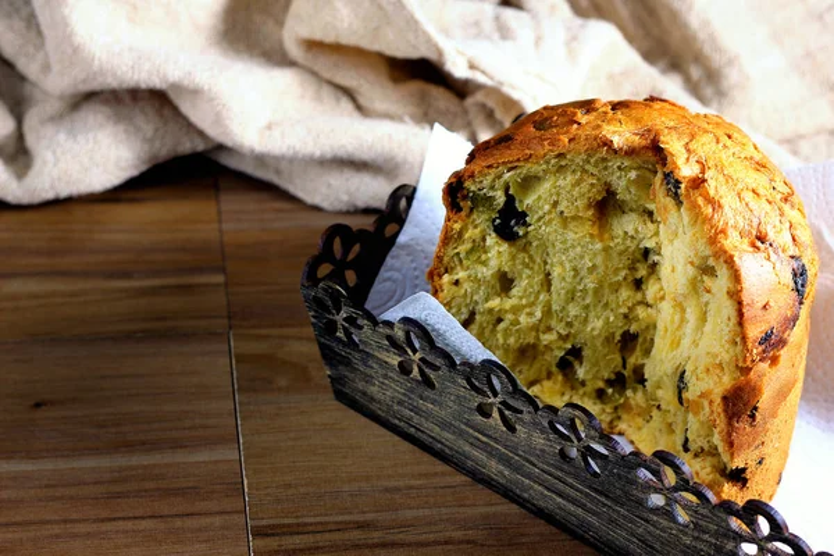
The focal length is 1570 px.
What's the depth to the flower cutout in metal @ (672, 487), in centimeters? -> 51.8 cm
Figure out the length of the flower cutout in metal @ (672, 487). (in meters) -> 0.027 m
